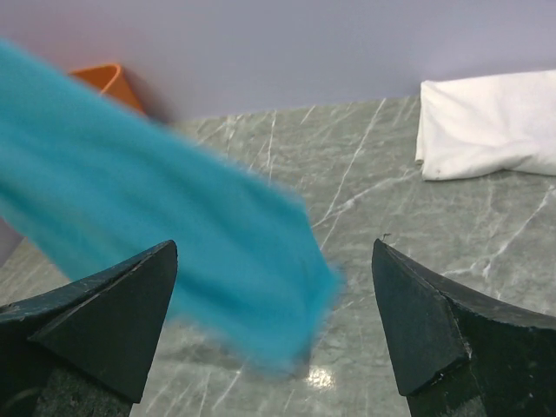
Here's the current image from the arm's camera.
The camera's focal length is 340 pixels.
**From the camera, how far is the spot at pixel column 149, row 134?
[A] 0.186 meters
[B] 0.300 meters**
B

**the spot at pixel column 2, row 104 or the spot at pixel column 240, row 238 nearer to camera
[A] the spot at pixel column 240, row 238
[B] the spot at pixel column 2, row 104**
B

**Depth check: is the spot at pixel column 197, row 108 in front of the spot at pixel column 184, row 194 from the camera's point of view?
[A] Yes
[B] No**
B

